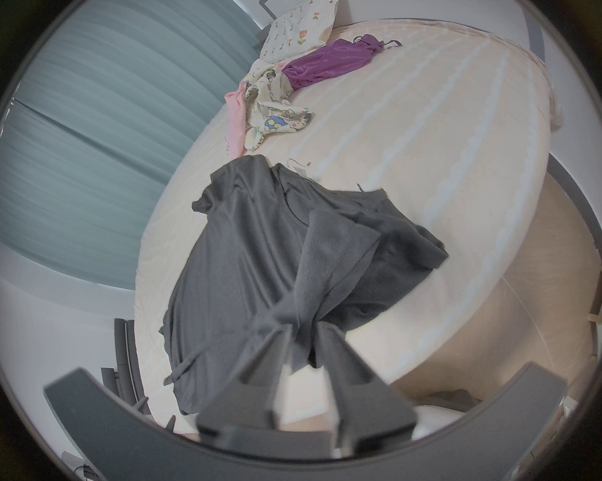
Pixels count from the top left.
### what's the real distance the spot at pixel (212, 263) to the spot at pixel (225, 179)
about 203 mm

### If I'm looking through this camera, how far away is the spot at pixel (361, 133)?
about 200 mm

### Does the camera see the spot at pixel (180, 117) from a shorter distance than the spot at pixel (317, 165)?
no

